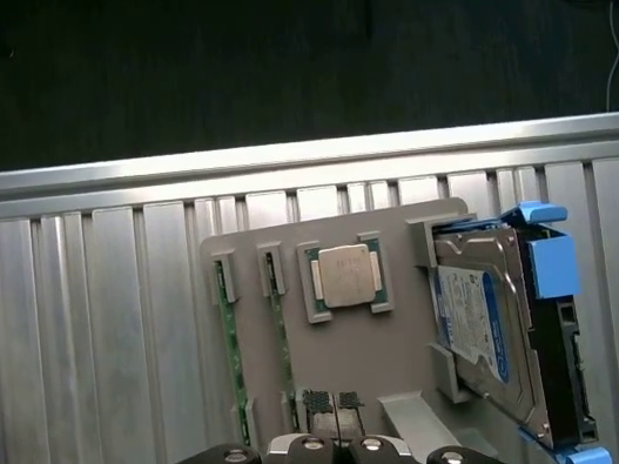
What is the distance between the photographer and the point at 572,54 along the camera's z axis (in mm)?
1263

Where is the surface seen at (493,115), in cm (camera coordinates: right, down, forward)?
(49.5, -31.3, 123.5)

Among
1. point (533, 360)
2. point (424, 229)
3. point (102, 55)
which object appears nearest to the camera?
point (533, 360)

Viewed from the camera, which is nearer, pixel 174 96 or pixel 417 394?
pixel 417 394

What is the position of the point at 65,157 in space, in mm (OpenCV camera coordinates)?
(-629, -191, 1181)

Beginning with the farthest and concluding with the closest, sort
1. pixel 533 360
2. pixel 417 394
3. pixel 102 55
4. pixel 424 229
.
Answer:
pixel 102 55, pixel 417 394, pixel 424 229, pixel 533 360

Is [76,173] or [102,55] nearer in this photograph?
[76,173]

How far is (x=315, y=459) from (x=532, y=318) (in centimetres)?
14.5

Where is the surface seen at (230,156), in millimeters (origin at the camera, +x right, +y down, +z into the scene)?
(-61, -58, 359)

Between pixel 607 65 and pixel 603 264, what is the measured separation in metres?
1.184

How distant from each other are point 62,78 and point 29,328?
1061mm

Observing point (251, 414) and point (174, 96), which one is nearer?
point (251, 414)

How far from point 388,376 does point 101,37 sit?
122.3 cm

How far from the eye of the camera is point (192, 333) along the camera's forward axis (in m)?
0.353

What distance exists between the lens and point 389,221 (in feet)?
1.160

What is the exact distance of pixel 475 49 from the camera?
49.09 inches

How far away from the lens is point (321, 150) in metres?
0.362

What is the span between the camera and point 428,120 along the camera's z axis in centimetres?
122.6

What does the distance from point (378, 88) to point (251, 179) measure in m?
0.959

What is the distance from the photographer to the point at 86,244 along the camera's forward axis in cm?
35.5

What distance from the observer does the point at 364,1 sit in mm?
1240

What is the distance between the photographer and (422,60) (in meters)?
1.237

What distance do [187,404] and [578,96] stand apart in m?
1.324
